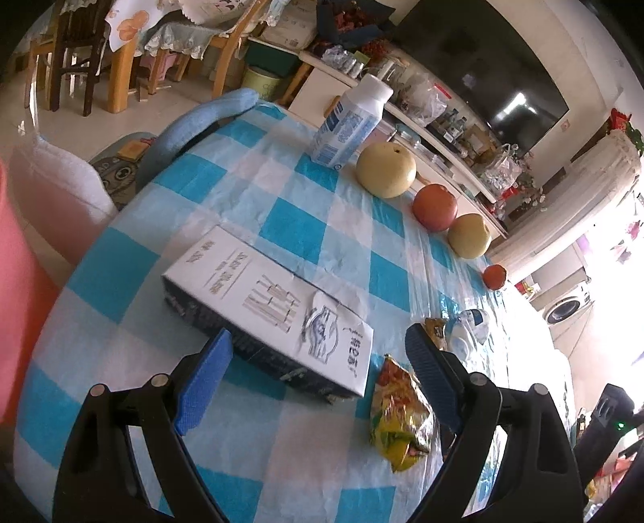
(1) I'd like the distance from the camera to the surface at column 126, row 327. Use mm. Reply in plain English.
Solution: The surface at column 126, row 327 sits 109 mm from the camera.
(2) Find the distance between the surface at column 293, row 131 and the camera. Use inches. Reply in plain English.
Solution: The depth of the surface at column 293, row 131 is 12.8 in.
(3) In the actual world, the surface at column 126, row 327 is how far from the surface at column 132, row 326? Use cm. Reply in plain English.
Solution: Going straight from the surface at column 126, row 327 to the surface at column 132, row 326 covers 0.4 cm.
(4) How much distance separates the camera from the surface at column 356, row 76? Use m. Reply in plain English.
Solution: Seen from the camera, the surface at column 356, row 76 lies at a depth of 0.942 m.
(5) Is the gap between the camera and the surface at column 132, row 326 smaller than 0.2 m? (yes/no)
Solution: yes
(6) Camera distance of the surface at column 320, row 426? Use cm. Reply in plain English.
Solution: The z-distance from the camera to the surface at column 320, row 426 is 13.7 cm.
